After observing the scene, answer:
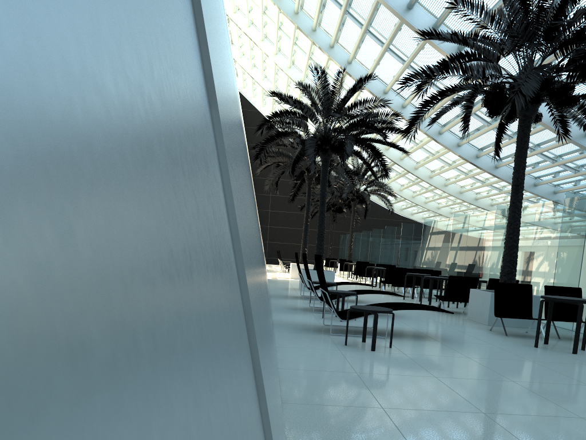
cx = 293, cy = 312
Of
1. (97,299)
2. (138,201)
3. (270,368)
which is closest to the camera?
(97,299)

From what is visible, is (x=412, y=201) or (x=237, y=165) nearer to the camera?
(x=237, y=165)

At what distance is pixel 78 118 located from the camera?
23 centimetres

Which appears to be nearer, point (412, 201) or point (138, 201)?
point (138, 201)

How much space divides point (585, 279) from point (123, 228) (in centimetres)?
1088

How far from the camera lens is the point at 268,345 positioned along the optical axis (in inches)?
100

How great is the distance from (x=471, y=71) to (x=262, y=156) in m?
6.62

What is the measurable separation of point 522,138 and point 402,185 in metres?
24.3

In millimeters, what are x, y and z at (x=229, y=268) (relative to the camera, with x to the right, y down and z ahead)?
(-128, -88, 998)

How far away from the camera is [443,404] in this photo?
4.15m

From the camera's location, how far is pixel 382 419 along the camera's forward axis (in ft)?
12.0

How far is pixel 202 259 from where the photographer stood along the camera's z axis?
0.60 m

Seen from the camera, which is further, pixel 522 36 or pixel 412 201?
pixel 412 201

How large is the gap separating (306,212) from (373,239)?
6462mm

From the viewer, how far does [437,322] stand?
9724 millimetres

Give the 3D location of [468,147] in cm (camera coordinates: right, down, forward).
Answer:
(748, -705, 2127)

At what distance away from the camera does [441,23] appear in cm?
1434

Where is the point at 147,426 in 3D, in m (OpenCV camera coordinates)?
(-0.08, 0.06, 0.26)

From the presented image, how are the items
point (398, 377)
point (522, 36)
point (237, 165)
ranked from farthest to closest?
1. point (522, 36)
2. point (398, 377)
3. point (237, 165)

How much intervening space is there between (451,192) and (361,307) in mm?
23365

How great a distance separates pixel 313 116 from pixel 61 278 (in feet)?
49.9

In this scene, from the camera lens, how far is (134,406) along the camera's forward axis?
0.25 m

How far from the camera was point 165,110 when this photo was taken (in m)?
0.50
